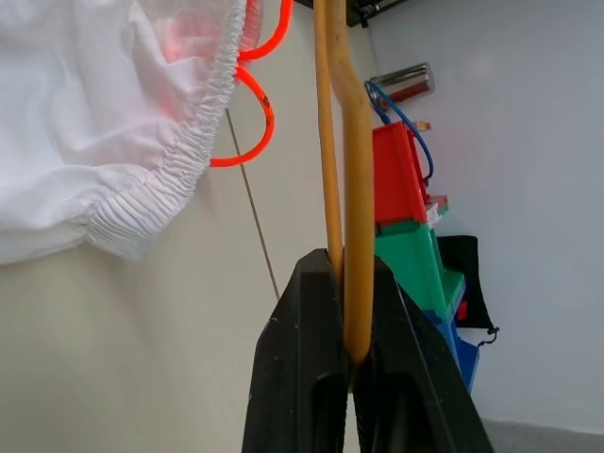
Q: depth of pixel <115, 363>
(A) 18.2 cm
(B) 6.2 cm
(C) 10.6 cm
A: (A) 18.2 cm
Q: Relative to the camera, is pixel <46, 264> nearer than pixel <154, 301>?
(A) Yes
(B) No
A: (A) Yes
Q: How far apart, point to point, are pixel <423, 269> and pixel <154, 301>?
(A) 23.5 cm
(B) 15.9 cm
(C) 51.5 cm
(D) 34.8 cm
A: (D) 34.8 cm
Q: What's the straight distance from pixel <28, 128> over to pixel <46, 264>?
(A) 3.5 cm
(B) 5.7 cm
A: (B) 5.7 cm
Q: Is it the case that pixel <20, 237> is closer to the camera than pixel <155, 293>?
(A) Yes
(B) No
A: (A) Yes
